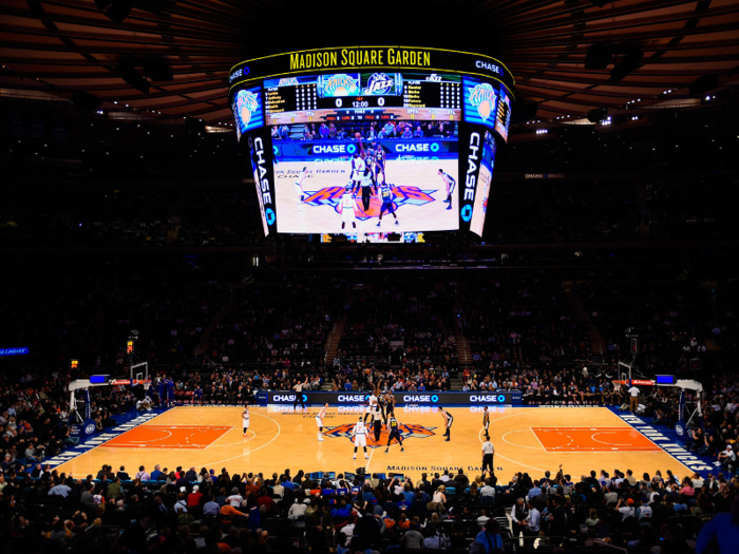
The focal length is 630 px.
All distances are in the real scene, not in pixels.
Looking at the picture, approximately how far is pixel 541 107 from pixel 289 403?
19889 millimetres

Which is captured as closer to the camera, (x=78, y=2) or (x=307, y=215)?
(x=78, y=2)

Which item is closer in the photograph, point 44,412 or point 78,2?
point 78,2

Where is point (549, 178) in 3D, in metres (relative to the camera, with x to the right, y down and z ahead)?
(13.48, -7.35, 47.50)

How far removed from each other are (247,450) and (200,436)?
3.58m

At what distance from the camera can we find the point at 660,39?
17.5 meters

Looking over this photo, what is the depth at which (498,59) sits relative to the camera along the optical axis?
1741 cm

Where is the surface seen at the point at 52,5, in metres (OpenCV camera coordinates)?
(-7.33, -6.27, 14.66)

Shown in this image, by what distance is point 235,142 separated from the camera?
50156 millimetres

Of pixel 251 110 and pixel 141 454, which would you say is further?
pixel 141 454

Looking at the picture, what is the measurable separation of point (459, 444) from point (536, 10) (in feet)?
56.2

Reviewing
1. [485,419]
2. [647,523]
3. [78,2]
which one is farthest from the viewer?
[485,419]

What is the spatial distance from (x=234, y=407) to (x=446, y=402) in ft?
37.9

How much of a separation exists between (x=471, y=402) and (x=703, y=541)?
2880 cm

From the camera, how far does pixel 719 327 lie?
3966 centimetres

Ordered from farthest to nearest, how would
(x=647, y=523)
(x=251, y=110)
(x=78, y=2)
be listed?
(x=251, y=110), (x=78, y=2), (x=647, y=523)

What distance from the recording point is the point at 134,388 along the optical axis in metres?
34.4

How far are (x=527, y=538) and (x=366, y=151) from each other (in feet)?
36.1

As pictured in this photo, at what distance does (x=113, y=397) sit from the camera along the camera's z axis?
107ft

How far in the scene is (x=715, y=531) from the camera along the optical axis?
6023 millimetres

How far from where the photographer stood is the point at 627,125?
41906 mm

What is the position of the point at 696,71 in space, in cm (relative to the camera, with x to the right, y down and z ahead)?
(1017, -641, 1973)

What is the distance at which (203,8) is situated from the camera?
14.4 m
